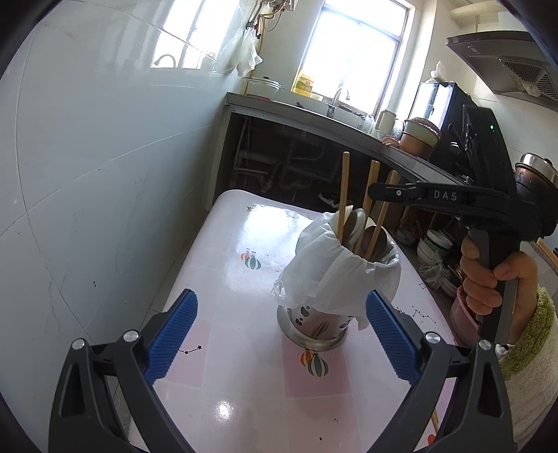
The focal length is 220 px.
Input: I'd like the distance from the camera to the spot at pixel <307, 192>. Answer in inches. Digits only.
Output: 62.8
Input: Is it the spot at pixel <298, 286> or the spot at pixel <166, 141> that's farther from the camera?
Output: spot at pixel <166, 141>
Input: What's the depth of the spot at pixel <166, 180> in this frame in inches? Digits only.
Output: 24.8
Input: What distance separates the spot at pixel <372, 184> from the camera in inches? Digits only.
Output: 8.2
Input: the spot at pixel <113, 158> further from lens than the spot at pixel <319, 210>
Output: No.
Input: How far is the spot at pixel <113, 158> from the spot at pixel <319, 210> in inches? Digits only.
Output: 49.6
